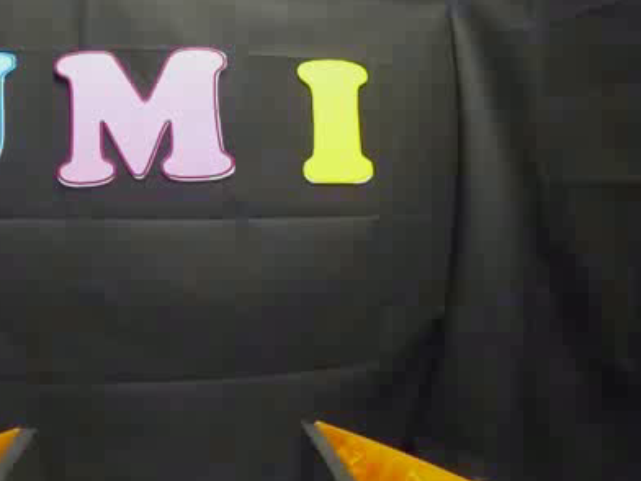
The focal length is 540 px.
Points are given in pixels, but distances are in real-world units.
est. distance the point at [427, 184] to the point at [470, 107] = 25.4 cm.
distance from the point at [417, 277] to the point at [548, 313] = 32.7 cm.
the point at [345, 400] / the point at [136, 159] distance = 75.8 cm.
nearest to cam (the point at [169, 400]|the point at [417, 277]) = The point at [169, 400].
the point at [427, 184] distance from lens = 125.7 cm.
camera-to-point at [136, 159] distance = 98.0 cm.
